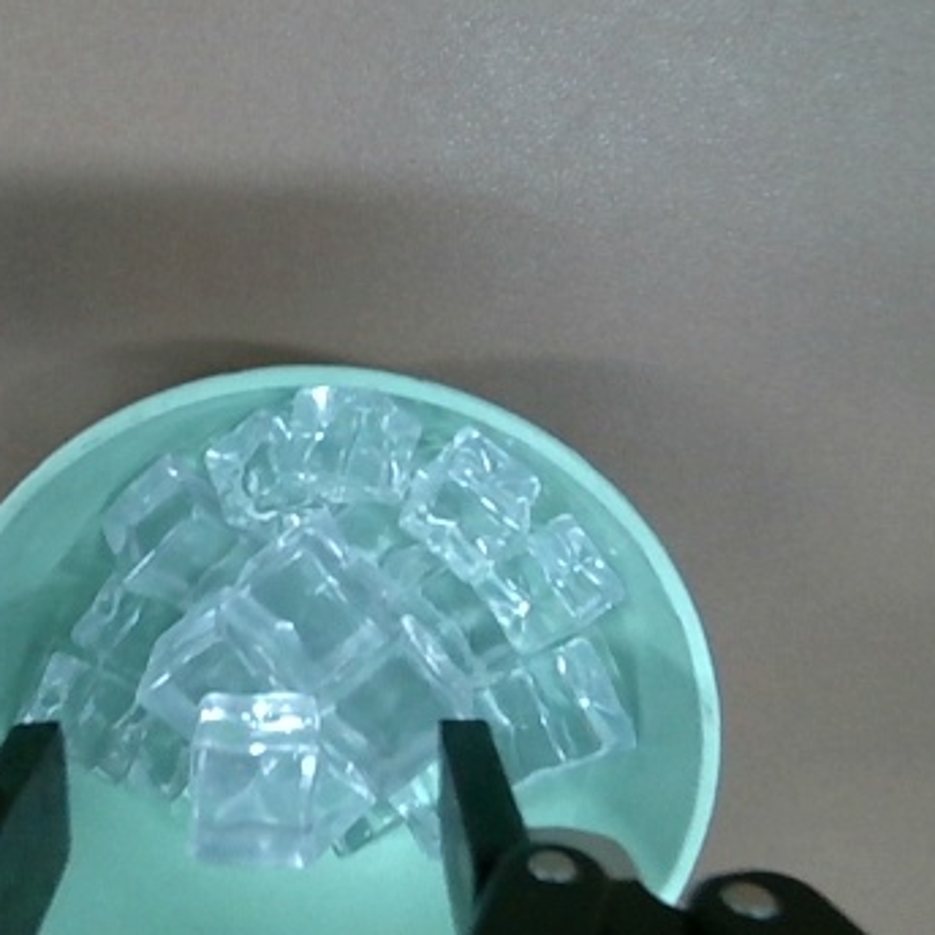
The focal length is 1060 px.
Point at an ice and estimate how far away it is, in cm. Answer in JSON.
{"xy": [254, 743], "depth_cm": 19.6}
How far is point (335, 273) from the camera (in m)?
0.21
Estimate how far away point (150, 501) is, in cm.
18.9
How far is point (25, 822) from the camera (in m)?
0.14
